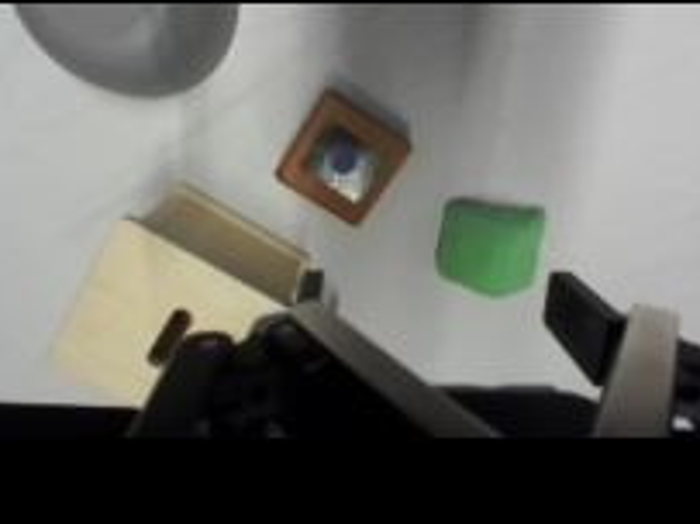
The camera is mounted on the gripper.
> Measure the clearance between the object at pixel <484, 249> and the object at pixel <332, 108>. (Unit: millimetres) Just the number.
66
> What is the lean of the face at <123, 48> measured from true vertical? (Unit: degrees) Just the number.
66
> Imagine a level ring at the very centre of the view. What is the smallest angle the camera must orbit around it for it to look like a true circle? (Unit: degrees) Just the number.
24
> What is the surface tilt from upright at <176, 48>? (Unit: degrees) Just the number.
45
